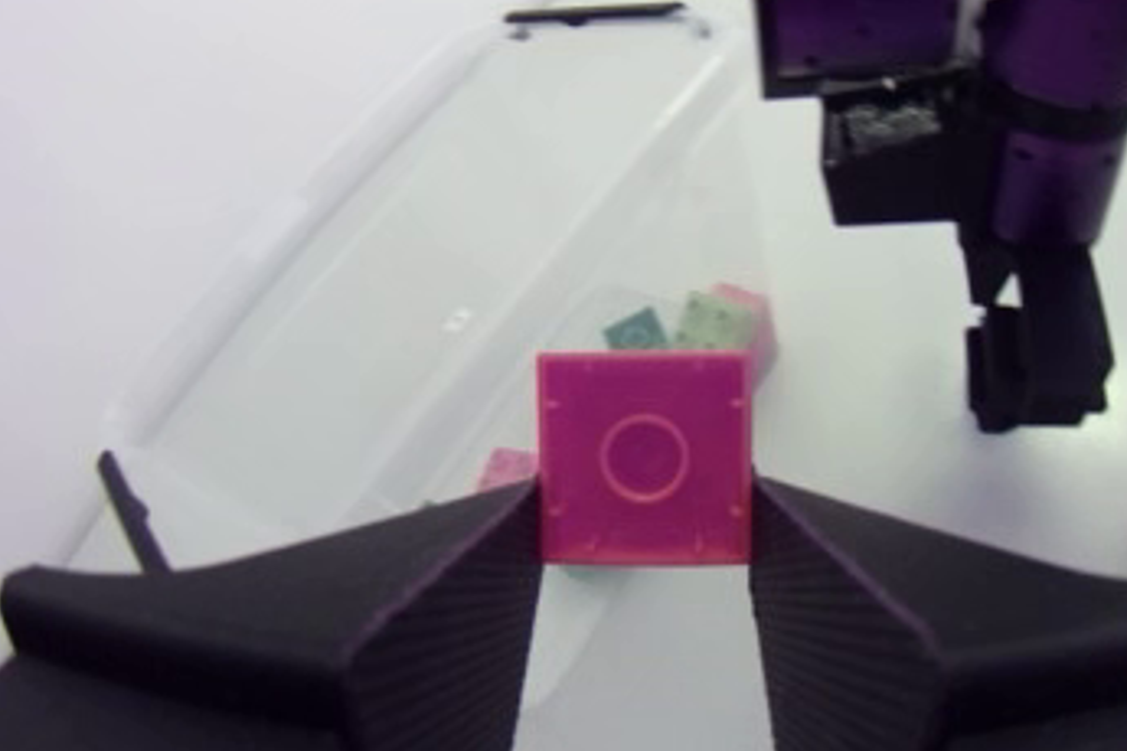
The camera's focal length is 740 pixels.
1. Before the grasp: does the red brick fit within a 40 millimetres grip aperture? (yes/no)
yes
